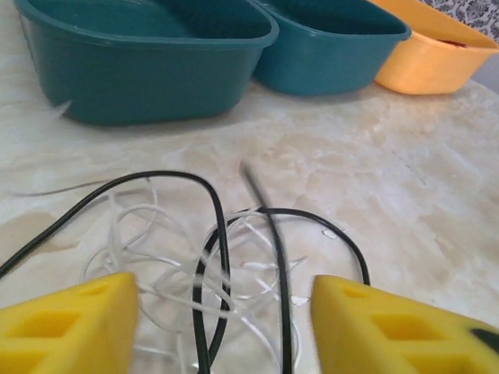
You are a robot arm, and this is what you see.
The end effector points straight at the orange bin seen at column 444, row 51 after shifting 21 centimeters right and 2 centimeters up.
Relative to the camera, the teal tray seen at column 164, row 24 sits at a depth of 35 centimeters.
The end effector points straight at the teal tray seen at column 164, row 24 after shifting 6 centimeters left and 4 centimeters up.
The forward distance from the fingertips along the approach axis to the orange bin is 28 centimeters.
